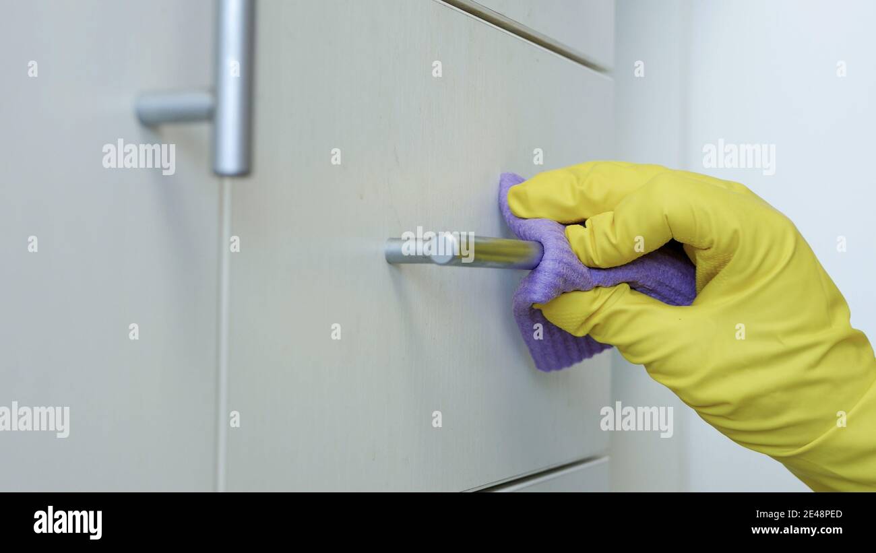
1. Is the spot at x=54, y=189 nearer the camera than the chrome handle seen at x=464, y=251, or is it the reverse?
The spot at x=54, y=189
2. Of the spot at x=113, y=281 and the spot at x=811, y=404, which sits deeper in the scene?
The spot at x=811, y=404
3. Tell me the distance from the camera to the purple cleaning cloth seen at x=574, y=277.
0.588 m
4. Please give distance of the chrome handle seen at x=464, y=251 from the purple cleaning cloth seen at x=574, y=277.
0.082 m
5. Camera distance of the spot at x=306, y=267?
0.512 m
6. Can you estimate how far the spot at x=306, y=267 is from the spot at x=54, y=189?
0.111 m
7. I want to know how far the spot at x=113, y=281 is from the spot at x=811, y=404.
0.336 m
